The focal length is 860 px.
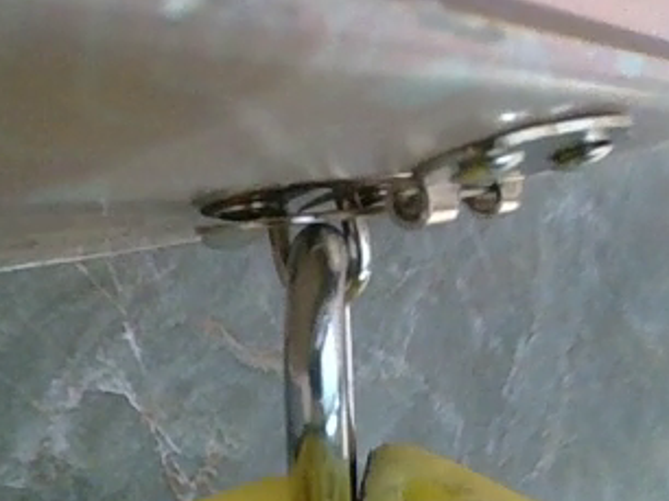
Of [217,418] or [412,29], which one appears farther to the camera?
[217,418]

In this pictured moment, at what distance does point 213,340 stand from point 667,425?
20.6cm

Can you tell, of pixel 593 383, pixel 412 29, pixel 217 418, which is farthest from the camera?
pixel 593 383

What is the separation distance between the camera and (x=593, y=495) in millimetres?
234

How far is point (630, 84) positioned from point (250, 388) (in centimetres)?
8.5

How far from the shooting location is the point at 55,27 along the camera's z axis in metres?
0.04

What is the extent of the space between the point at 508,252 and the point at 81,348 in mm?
132

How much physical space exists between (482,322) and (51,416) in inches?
4.58

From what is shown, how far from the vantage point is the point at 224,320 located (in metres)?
0.14

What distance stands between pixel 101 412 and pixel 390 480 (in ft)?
0.17

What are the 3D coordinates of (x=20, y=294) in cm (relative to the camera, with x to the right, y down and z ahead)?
(-4.1, 0.6, 11.2)

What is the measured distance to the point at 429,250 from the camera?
0.19m

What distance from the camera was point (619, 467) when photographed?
25.2 cm

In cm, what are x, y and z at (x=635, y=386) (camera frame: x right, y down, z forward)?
(9.5, 4.2, 27.5)

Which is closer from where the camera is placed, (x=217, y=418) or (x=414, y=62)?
(x=414, y=62)

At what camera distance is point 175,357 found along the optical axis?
5.14 inches

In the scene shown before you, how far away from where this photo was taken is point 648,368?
0.939 ft

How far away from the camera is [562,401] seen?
0.757 feet

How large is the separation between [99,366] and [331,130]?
68 mm

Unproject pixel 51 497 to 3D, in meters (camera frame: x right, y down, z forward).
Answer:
(-0.035, 0.031, 0.111)

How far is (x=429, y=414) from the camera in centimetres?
18.1

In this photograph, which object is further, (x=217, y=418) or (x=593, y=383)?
(x=593, y=383)

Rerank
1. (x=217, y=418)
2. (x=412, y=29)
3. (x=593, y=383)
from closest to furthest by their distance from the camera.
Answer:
(x=412, y=29) < (x=217, y=418) < (x=593, y=383)
